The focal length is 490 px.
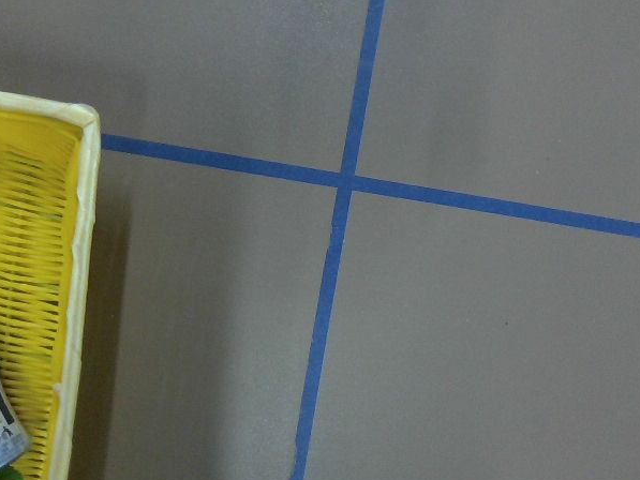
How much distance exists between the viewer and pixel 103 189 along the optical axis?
31.9 cm

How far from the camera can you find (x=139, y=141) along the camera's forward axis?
12.59 inches

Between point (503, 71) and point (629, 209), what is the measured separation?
0.130m

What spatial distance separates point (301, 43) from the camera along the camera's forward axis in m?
0.323

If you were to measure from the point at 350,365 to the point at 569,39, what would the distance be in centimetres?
26.6

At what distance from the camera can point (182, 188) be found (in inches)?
12.70

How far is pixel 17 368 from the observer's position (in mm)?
312

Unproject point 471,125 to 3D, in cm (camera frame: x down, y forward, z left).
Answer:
(-7.7, 33.1, -10.1)

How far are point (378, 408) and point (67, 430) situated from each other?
0.626ft

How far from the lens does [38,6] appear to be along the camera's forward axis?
313 mm

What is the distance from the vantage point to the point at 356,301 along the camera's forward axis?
13.13 inches

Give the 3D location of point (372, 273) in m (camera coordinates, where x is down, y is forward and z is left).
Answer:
(0.023, 0.333, -0.035)

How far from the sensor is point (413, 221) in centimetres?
33.3

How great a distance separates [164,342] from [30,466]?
0.367 ft

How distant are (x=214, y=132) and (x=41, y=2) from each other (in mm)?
137

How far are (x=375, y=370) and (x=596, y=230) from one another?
17.9 centimetres

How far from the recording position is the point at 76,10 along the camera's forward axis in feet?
1.032

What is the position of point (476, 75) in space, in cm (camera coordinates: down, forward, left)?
(-11.0, 32.9, -10.5)
